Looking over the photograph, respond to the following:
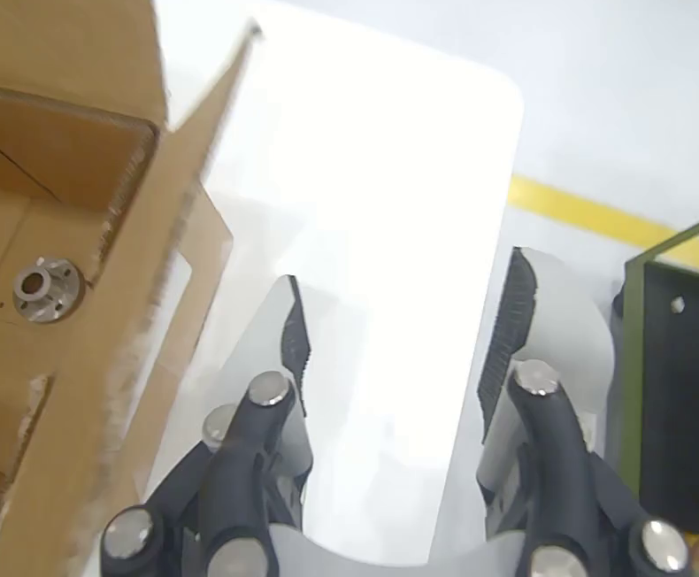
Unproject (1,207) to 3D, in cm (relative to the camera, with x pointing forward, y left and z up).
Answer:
(40.4, 30.9, 7.2)

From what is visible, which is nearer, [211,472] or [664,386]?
[211,472]

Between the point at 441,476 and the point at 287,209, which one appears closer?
the point at 441,476

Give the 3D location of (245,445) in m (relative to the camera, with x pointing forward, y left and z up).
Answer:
(0.079, 0.019, -0.028)

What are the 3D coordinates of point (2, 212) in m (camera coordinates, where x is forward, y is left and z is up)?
(0.403, 0.307, 0.067)

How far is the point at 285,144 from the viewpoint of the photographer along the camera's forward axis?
16.97 inches

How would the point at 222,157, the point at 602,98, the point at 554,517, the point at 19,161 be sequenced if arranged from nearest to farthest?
the point at 554,517 < the point at 19,161 < the point at 222,157 < the point at 602,98

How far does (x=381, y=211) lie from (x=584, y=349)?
33.6 centimetres

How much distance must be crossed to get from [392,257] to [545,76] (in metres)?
1.132

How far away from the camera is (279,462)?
3.21 inches

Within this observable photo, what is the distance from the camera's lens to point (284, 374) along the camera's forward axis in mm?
93

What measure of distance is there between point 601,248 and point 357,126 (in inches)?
33.71

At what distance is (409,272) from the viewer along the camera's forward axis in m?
0.394

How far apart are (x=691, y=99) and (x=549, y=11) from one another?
1.796 feet

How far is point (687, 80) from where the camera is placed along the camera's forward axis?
1213 millimetres

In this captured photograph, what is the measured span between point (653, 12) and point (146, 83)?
1807mm

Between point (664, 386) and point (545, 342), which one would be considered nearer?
point (545, 342)

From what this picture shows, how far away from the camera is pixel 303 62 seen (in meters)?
0.458

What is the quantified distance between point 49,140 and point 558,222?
1.039m

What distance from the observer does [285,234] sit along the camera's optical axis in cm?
40.4

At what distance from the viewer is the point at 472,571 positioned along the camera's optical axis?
5.7cm

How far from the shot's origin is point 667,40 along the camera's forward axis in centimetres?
126.4

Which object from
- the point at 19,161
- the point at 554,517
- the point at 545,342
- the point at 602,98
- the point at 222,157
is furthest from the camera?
the point at 602,98
